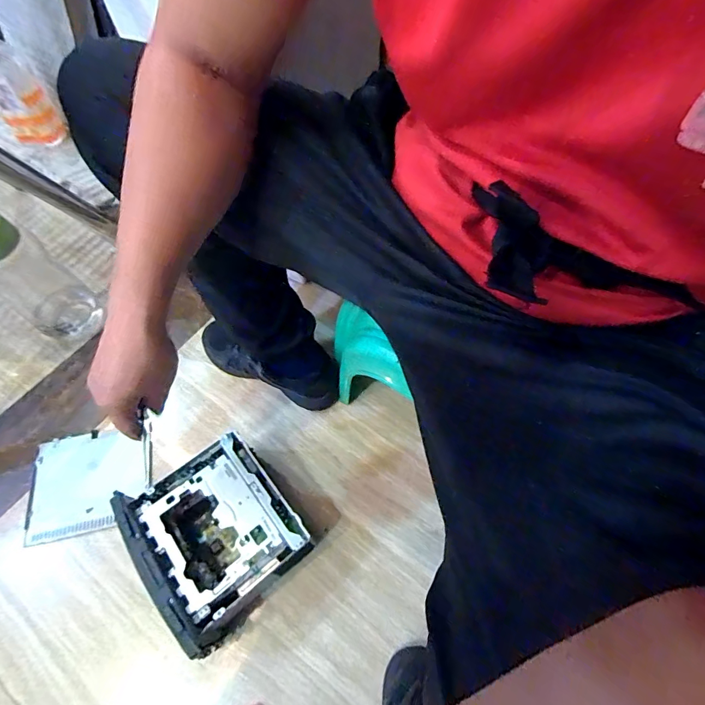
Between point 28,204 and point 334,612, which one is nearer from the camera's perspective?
point 334,612

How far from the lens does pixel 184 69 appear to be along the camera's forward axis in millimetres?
307

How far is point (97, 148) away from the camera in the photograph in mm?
438

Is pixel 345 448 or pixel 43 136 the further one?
pixel 43 136

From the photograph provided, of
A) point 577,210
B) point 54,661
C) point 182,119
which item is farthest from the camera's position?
point 54,661

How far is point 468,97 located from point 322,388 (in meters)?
0.48

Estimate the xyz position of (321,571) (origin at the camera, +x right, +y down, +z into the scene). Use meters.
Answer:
(-0.043, 0.309, 0.576)

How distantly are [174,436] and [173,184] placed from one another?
17.48 inches

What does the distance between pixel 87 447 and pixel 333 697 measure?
51.4 cm

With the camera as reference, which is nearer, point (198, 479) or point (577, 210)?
point (577, 210)

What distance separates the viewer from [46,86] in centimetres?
89.2

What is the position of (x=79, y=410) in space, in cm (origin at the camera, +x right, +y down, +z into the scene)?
(-46.5, 9.8, 69.6)

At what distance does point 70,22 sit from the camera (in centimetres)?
74.6

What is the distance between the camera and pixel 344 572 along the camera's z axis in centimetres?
57.7

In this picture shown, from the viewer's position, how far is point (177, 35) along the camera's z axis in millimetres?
296

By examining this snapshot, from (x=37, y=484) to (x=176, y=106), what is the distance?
61.0 cm

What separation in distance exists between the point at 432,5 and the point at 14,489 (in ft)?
2.64

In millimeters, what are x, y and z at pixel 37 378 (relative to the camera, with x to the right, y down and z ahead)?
(-563, 46, 733)

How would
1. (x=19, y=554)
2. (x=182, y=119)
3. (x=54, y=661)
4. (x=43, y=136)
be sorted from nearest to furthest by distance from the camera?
(x=182, y=119), (x=54, y=661), (x=19, y=554), (x=43, y=136)

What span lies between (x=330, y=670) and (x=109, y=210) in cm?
89.1

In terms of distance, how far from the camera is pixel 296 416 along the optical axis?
2.256 ft

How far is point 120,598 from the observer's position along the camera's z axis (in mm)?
554

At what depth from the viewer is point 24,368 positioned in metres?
0.74
